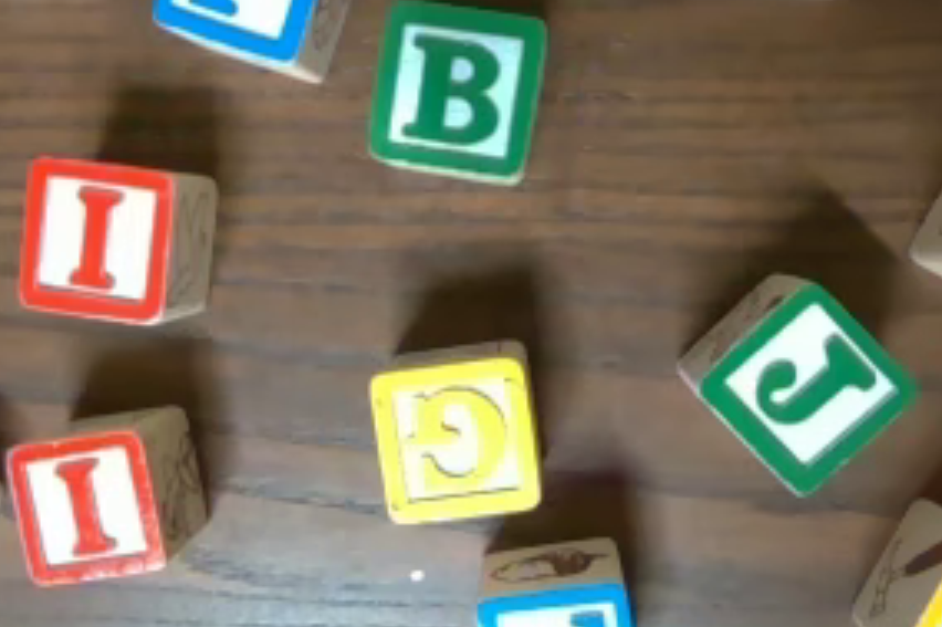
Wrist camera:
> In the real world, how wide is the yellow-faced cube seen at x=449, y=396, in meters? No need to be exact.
0.03 m.
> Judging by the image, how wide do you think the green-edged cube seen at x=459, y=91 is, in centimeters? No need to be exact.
3 cm.
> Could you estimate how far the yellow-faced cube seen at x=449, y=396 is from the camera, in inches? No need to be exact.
8 in.
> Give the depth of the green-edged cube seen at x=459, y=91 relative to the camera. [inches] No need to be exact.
8 in.
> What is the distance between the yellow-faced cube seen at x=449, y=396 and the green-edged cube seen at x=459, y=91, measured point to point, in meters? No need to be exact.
0.06 m.
